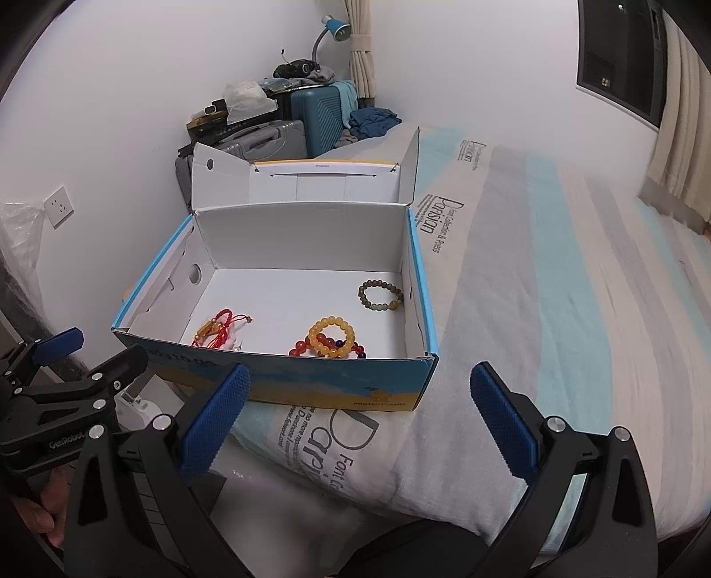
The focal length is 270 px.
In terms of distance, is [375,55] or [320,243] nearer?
[320,243]

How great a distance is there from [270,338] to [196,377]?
0.119m

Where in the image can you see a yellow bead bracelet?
(333,335)

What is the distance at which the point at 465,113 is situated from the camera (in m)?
1.023

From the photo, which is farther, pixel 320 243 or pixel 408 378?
pixel 320 243

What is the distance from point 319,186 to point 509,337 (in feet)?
1.574

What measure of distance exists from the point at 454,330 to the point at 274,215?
30.1cm

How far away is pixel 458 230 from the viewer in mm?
541

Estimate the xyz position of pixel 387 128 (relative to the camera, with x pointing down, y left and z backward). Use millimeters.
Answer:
(-732, -115, -1090)

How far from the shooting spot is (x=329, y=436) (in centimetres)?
26.8

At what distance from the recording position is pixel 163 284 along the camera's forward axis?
0.301 metres

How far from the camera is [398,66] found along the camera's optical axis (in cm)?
98.7

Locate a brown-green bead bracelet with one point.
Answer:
[381, 294]

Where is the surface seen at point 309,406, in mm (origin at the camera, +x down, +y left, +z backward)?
(129, 59, -281)

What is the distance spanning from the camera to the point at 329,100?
936mm

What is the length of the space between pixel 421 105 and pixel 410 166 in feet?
3.279

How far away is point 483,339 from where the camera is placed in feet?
1.117

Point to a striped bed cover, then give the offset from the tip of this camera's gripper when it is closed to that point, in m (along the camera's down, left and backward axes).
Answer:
(555, 311), offset (-0.001, -0.318, -0.242)

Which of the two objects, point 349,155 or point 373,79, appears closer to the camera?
point 349,155

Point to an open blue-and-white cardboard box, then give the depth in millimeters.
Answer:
(310, 387), 239 millimeters

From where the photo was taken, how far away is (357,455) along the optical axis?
0.255 metres
